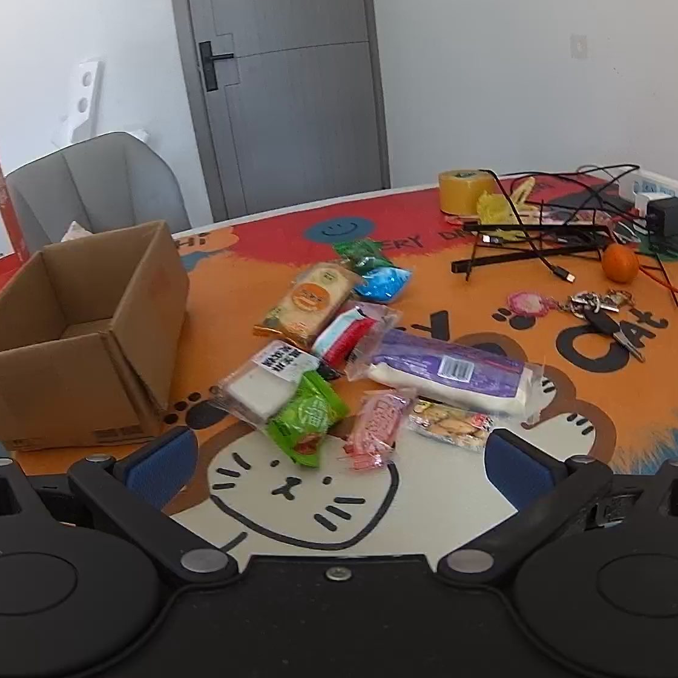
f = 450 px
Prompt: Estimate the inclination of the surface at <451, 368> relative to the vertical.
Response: 67°.

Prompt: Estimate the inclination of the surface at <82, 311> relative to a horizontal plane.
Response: 87°.

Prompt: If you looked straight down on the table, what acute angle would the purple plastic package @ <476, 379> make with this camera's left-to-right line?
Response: 18°.

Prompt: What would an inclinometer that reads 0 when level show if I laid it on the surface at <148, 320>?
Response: 85°.

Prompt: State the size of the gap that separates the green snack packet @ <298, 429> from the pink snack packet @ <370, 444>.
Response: 11 mm.

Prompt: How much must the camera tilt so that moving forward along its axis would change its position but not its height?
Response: 36°.

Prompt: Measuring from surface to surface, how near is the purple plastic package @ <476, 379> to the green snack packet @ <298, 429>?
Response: 22 mm.

